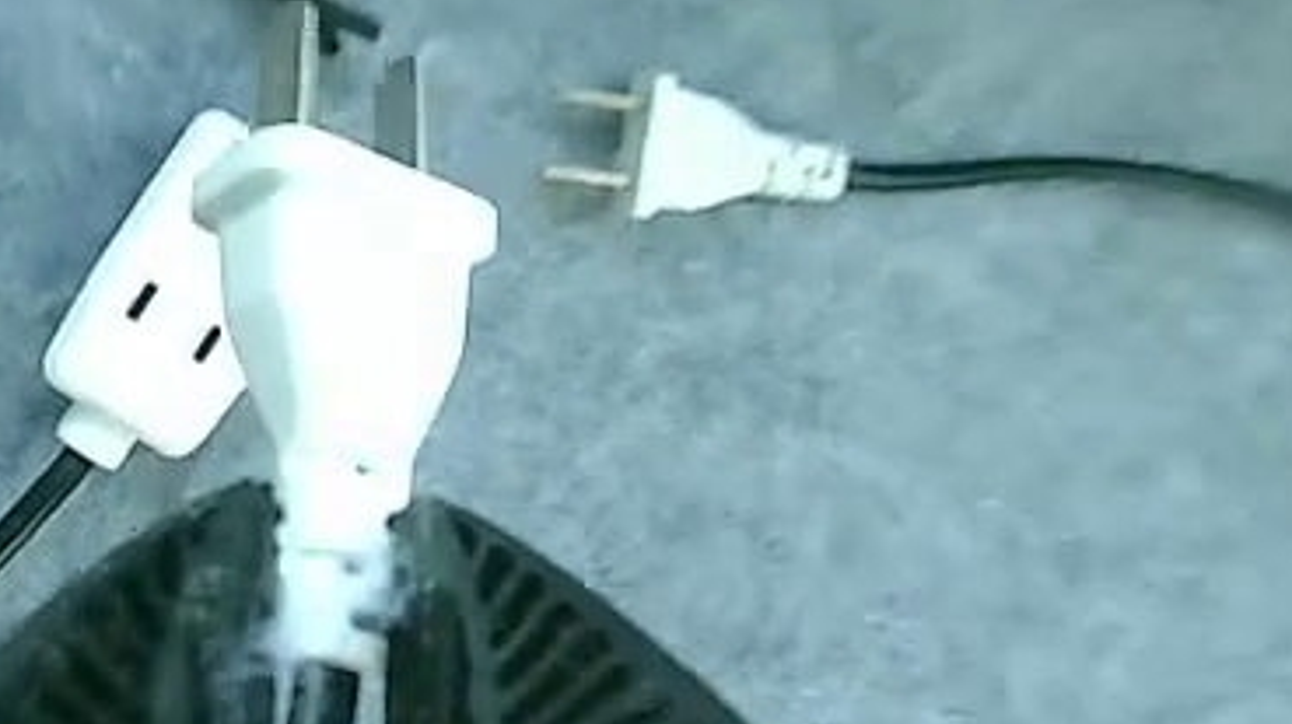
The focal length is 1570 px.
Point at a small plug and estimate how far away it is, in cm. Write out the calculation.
Location: (691, 148)
Edges: (689, 89), (700, 207)
Apparent span = √((700 − 689)² + (207 − 89)²) = 119 px
Physical span ≈ 1.9 cm
Distance = focal length × physical span ÷ apparent span = 1570 × 1.9 ÷ 119 = 25.1 cm
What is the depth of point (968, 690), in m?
0.29
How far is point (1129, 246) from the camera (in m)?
0.28
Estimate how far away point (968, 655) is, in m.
0.29
